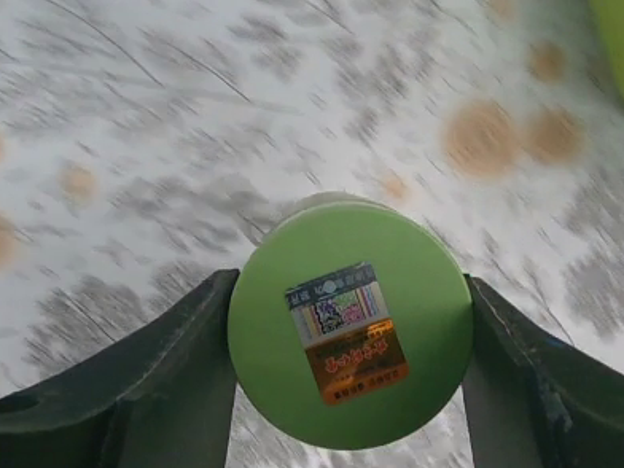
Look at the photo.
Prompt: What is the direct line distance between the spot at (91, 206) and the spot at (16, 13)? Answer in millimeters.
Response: 89 mm

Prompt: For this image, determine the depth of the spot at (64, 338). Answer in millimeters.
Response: Its depth is about 288 mm.

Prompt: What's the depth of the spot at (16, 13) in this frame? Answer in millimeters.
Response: Its depth is about 277 mm.

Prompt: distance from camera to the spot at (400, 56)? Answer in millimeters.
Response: The camera is 301 mm from the spot at (400, 56).

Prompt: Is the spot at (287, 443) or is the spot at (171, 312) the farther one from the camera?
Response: That would be the spot at (287, 443).

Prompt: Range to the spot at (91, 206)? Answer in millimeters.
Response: Around 286 mm.

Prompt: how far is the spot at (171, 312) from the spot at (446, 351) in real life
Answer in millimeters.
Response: About 54 mm.

